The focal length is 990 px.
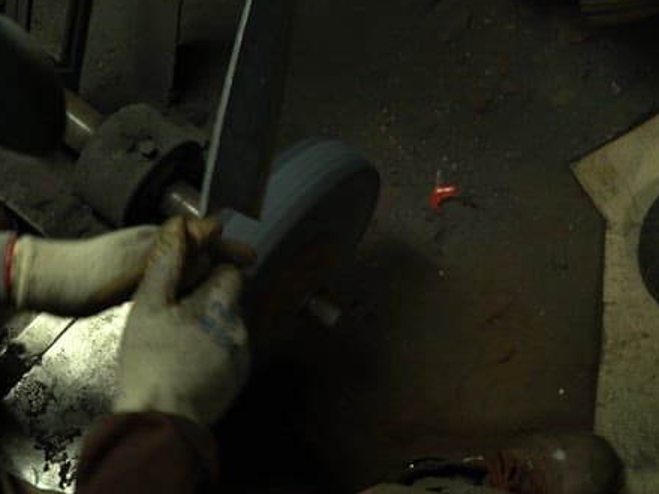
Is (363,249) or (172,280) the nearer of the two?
(172,280)

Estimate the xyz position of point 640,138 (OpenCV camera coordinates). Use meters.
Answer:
(0.74, -0.26, 2.36)

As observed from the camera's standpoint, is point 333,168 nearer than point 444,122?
Yes

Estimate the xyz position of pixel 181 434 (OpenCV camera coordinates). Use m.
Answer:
(-0.19, 0.24, 1.26)

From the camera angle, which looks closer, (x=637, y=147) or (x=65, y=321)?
(x=65, y=321)

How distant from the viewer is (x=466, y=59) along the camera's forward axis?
246cm

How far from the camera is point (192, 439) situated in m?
1.27

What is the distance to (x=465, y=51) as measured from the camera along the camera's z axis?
2.47 m

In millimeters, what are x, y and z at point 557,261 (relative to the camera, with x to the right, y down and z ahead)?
(528, 33, 2297)

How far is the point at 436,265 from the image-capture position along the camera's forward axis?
2.31 meters

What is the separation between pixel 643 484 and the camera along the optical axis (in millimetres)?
2093

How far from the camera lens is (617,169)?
7.68 ft

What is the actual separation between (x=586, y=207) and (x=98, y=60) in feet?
4.14

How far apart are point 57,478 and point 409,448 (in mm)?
797

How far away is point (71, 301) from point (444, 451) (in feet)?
3.20

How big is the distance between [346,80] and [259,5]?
1081 millimetres

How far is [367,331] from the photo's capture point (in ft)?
7.39

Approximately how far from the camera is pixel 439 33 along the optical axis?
249 cm

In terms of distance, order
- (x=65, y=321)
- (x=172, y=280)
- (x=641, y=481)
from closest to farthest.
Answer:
(x=172, y=280)
(x=65, y=321)
(x=641, y=481)

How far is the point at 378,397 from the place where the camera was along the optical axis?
2184 mm

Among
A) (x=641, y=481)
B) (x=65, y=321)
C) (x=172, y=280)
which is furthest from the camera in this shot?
(x=641, y=481)

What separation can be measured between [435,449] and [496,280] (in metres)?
0.42

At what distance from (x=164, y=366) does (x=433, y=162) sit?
1.17 m
